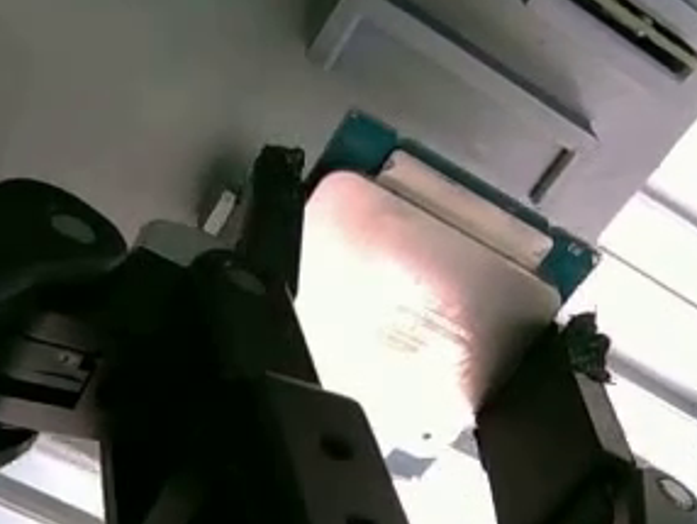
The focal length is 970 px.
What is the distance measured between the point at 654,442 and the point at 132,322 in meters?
0.179

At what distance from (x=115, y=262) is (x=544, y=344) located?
0.231 ft

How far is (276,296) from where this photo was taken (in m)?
0.110

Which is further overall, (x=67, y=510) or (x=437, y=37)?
(x=67, y=510)

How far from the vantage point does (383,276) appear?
0.144 metres

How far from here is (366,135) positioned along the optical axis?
0.456 ft

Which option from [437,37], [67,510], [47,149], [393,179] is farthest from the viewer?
[67,510]

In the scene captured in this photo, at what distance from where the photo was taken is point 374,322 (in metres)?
0.148

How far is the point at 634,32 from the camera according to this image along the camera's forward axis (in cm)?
17.1

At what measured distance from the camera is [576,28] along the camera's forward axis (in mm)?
171

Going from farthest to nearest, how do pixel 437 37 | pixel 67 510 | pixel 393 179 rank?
pixel 67 510
pixel 437 37
pixel 393 179

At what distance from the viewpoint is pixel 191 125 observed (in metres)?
0.203

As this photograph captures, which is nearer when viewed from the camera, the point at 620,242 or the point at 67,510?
the point at 620,242

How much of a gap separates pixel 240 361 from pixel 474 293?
0.195ft

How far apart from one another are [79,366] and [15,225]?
0.016m

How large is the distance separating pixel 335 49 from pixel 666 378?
120 mm

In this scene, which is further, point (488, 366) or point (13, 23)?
point (13, 23)

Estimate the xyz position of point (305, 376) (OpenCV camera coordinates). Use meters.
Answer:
(-0.004, 0.012, 0.099)

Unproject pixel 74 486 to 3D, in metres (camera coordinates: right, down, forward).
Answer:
(-0.074, 0.061, 0.256)

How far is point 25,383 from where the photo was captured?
0.101 metres

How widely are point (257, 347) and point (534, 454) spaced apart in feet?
0.190

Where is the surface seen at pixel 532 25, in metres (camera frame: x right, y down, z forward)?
(0.035, -0.045, 0.192)

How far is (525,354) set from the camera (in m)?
0.151
